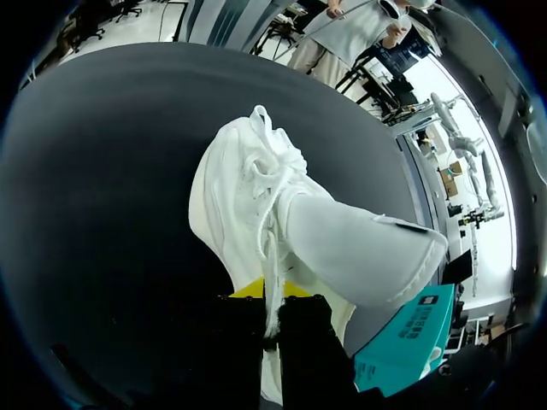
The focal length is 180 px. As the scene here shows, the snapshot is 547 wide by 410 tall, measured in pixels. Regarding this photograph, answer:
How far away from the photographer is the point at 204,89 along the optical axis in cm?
22.1

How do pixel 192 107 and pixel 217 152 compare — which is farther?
pixel 192 107

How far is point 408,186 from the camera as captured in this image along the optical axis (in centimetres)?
54.0

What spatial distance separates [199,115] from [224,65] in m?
0.160

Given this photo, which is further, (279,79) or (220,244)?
(279,79)

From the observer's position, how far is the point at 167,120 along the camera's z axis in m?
0.181

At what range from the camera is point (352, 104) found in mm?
485

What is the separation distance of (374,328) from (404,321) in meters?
0.085

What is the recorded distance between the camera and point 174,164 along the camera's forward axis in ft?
0.576

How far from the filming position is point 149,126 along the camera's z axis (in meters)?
0.167

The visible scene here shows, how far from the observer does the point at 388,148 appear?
0.537m

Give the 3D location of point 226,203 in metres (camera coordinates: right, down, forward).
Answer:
(-0.037, -0.005, 0.146)

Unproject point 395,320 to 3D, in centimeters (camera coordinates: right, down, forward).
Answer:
(27.9, 25.2, 27.8)

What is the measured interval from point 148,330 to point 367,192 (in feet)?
1.401

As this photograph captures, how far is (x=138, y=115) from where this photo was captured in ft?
0.532

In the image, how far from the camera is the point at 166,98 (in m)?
0.186

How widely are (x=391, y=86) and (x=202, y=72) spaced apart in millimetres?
3664

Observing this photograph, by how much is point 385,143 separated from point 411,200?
0.768ft

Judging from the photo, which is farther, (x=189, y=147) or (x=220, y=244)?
(x=189, y=147)

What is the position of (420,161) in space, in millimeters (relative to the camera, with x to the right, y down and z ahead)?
(1037, -333, 916)

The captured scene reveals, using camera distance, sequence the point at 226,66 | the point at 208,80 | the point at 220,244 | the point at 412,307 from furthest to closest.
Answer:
the point at 412,307 → the point at 226,66 → the point at 208,80 → the point at 220,244

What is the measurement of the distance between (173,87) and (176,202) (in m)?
0.186

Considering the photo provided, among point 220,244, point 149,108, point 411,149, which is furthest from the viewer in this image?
point 411,149
